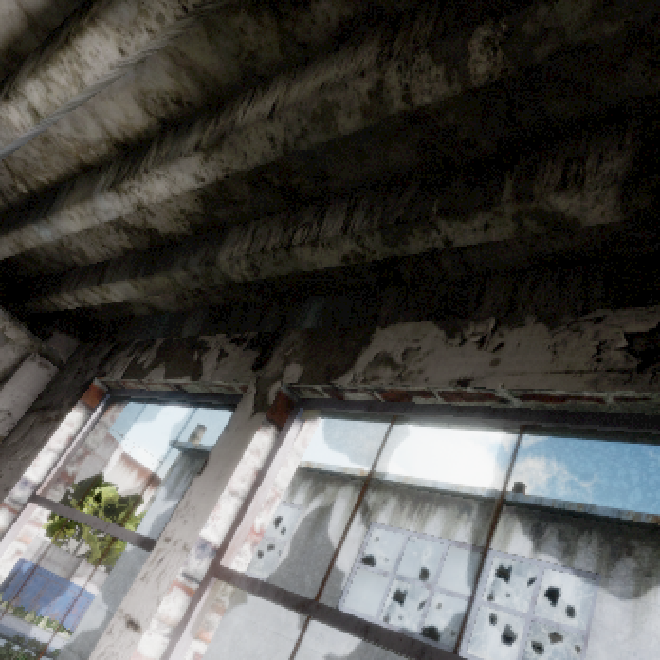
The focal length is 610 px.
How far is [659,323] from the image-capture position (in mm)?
1821

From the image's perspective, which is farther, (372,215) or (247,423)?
(247,423)

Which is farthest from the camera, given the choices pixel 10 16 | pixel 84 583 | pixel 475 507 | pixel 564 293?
pixel 84 583

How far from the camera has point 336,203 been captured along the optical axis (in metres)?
2.36

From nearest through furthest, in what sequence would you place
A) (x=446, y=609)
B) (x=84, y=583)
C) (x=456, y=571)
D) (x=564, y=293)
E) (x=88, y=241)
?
(x=564, y=293), (x=88, y=241), (x=456, y=571), (x=446, y=609), (x=84, y=583)

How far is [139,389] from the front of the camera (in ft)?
13.1

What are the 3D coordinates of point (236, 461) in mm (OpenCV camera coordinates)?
(-399, 560, 2654)

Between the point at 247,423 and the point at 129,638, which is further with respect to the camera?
the point at 247,423

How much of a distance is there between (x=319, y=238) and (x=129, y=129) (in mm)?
991

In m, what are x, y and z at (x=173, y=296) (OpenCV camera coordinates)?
(-0.97, -0.22, 3.81)

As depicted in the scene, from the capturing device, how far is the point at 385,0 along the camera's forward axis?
1615 mm

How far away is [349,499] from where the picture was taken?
1597 cm

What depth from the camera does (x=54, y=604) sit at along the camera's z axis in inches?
1417

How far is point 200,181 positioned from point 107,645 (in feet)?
5.96

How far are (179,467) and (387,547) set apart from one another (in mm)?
8887

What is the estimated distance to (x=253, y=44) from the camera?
1.94 meters

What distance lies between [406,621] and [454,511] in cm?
1927

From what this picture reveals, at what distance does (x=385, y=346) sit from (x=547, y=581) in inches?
751

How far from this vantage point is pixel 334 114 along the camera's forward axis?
1.81 metres

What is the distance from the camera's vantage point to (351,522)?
1545 cm

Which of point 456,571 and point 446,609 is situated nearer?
point 456,571

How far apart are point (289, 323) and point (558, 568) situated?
425 inches

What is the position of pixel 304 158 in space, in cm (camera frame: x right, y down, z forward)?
(-9, -65, 227)
